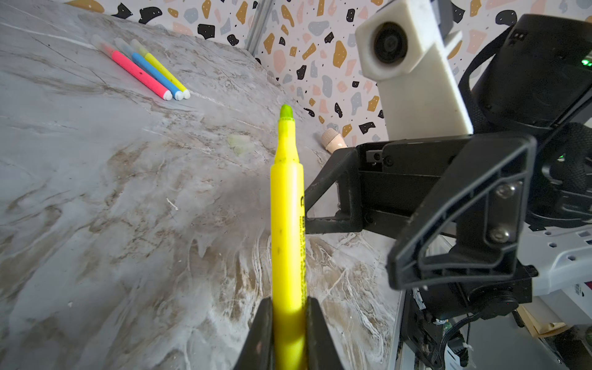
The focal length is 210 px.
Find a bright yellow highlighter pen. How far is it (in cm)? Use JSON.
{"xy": [288, 247], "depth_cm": 7.2}
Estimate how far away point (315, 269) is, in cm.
29.1
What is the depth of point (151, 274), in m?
0.189
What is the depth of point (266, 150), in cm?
39.8
